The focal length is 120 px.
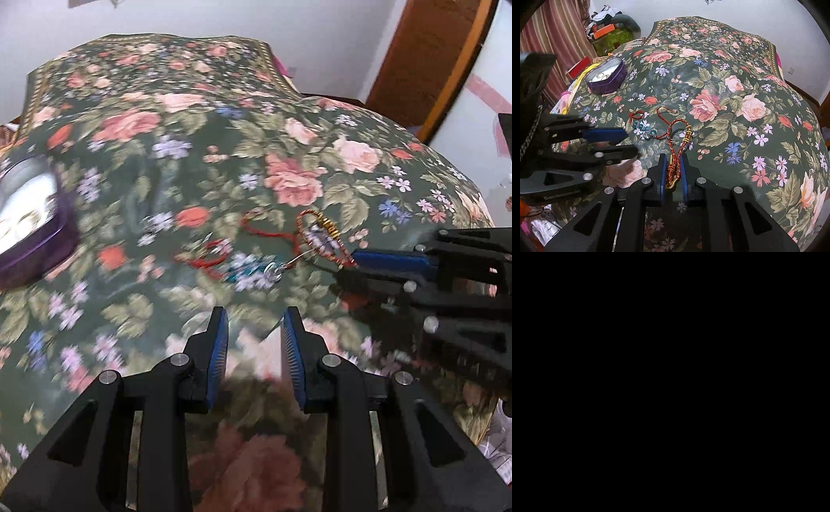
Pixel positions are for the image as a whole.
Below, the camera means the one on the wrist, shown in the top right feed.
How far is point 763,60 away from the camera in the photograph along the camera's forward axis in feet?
1.291

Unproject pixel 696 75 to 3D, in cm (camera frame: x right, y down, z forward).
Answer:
(4.3, -8.8, 18.4)

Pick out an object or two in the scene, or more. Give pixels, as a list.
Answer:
- thinner red string bracelet [637,115]

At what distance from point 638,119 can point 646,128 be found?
21mm

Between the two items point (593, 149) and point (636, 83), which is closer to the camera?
point (593, 149)

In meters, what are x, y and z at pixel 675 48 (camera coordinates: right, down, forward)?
(0.011, -0.189, 0.241)

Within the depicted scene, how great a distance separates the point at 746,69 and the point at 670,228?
10.62 inches

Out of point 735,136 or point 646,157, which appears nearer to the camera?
point 735,136

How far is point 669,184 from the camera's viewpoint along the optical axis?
102mm

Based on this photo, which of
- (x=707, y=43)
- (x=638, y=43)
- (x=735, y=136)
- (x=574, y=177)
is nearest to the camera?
(x=574, y=177)

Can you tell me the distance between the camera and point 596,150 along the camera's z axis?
0.100 meters

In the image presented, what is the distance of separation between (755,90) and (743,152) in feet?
0.352

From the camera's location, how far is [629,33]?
3.997ft

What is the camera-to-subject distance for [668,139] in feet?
0.464

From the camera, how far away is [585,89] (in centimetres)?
23.9

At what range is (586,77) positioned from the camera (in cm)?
21.1

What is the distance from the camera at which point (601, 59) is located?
0.727m

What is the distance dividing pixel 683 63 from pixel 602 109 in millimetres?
165
